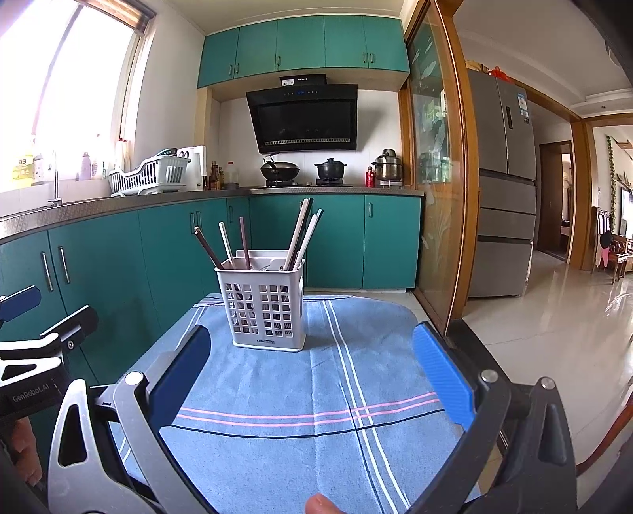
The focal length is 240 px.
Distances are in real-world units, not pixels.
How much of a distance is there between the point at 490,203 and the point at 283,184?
1624 mm

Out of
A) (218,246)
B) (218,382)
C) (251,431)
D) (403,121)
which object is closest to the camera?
(251,431)

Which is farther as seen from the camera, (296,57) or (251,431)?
(296,57)

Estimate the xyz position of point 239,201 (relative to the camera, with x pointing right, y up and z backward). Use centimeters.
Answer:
(-50.5, 38.0, -158.5)

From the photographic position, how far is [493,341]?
42.65 inches

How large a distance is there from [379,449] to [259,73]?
7.329ft

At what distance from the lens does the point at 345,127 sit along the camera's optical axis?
187.6 centimetres

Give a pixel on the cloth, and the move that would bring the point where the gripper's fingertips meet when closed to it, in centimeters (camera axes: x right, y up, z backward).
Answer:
(301, 403), offset (-1.8, -16.9, -16.9)

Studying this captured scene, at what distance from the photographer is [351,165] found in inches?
82.95

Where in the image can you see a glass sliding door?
[439,190]

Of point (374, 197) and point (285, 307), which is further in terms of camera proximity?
point (374, 197)

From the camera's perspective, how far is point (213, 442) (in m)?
0.218

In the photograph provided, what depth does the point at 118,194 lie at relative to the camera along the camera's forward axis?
2.948ft

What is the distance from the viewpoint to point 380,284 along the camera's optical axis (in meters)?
1.839

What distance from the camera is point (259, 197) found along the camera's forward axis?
1.737m

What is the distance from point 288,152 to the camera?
212.1cm

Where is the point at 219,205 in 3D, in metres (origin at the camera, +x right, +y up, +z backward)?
(-0.537, 0.296, -1.303)

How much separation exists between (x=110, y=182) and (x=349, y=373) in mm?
1386

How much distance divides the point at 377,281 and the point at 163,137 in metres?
1.944
